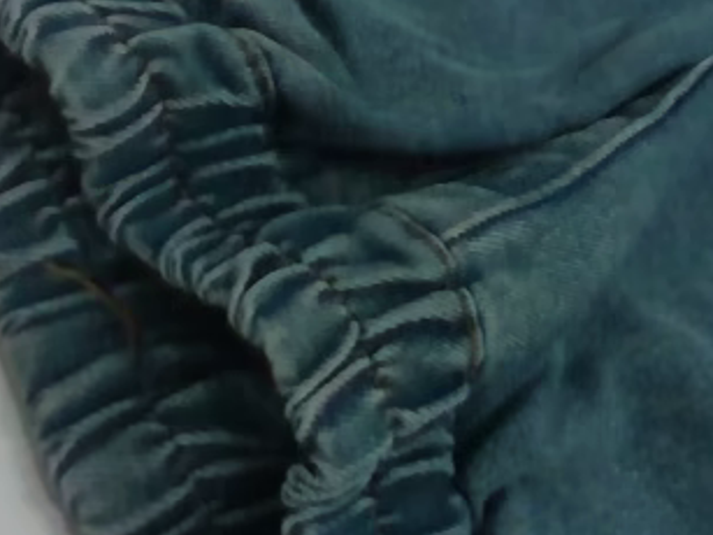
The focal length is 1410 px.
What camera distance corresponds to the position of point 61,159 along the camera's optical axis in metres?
0.24

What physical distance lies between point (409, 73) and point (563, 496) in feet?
0.30

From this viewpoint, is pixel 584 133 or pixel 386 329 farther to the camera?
pixel 584 133

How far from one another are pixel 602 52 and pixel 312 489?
0.17 metres

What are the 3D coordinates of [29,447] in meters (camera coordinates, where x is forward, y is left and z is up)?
(0.225, 0.052, -0.029)

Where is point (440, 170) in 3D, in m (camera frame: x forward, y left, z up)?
(0.291, -0.017, 0.020)

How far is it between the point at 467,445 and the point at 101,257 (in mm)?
78

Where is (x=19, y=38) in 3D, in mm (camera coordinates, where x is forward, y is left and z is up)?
(234, 56, 38)

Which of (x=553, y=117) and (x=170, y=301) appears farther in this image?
(x=553, y=117)

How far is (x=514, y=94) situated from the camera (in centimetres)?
30.8

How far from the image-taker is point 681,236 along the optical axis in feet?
1.10

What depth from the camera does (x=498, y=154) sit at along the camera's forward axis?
0.979ft

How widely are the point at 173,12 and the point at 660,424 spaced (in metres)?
0.13

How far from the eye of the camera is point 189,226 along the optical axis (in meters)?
0.24

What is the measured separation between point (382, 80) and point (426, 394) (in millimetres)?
71

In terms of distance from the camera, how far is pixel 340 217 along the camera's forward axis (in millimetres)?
261

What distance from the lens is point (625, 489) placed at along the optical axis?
0.939 feet

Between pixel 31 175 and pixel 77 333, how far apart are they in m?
0.03

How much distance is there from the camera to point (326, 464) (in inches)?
8.90

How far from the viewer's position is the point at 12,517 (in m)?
0.22

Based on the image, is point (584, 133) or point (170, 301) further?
point (584, 133)
